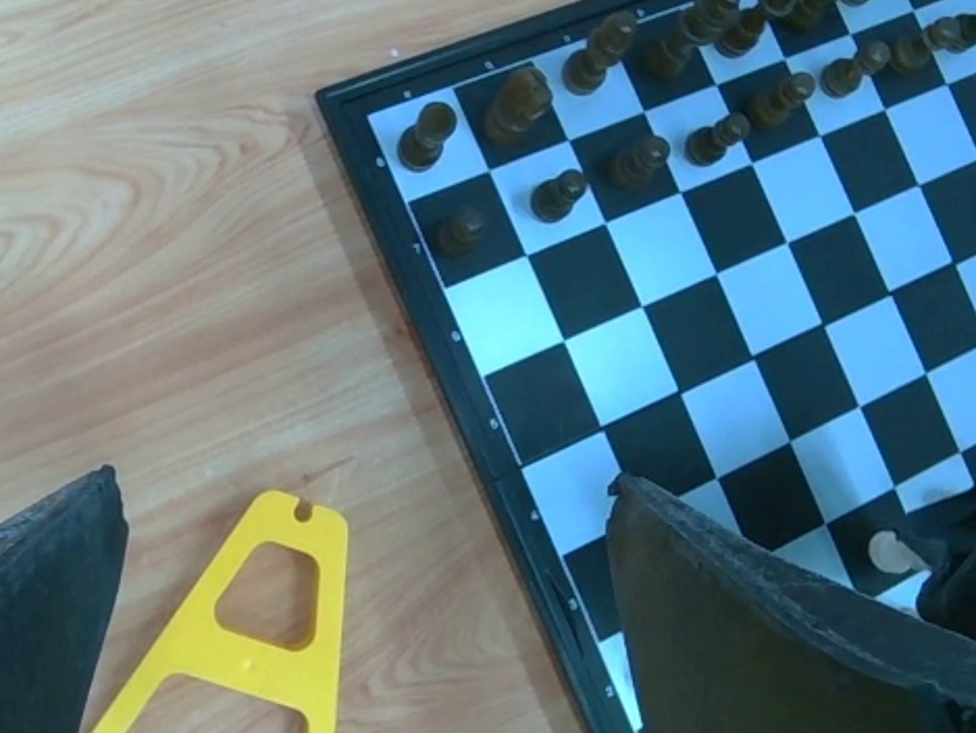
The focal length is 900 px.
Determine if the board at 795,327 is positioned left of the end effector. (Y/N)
N
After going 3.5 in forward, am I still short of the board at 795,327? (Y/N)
Y
